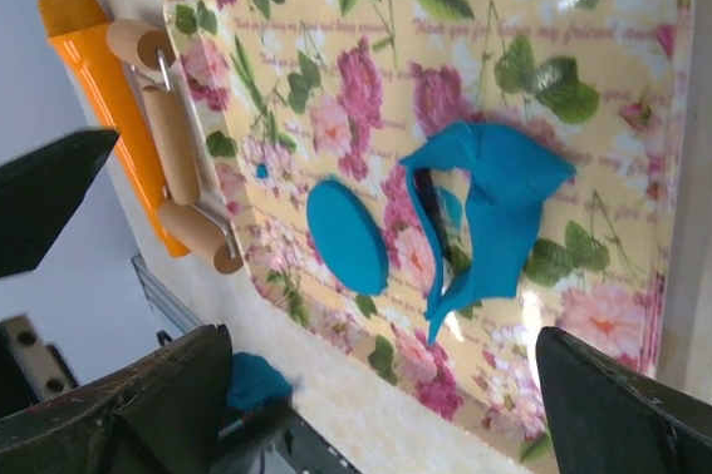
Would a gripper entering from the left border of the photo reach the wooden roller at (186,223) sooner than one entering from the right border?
Yes

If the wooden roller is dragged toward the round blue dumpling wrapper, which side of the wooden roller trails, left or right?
Left

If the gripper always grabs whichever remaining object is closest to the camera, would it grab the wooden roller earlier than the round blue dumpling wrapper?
No

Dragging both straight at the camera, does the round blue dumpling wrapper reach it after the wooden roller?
No

